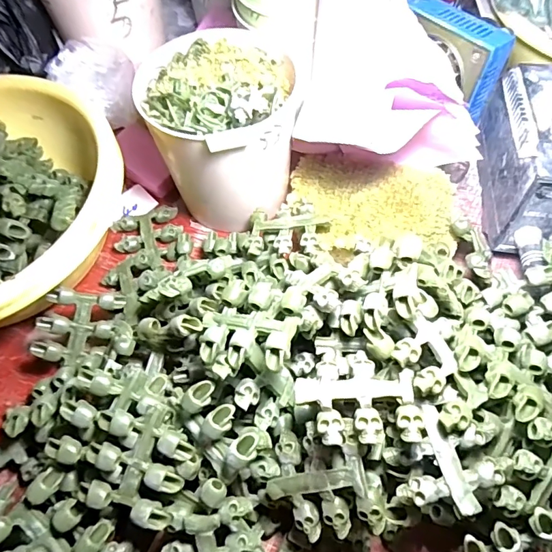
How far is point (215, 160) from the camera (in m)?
0.302
